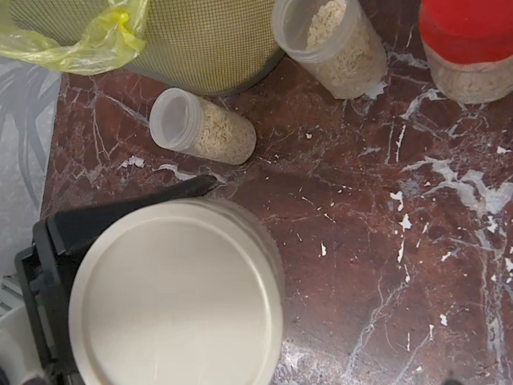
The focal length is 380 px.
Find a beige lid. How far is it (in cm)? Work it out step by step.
Pixel: (177, 325)
Edges: (69, 321), (282, 318)
Size in pixels = sqrt((282 - 69)**2 + (321 - 318)**2) = 213 px
Actual size ~ 7.8 cm
Distance = focal length * actual size / size in pixels = 380 * 7.8 / 213 = 13.9 cm
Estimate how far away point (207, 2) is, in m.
0.332
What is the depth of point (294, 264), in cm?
41.0
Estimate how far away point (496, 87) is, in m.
0.285
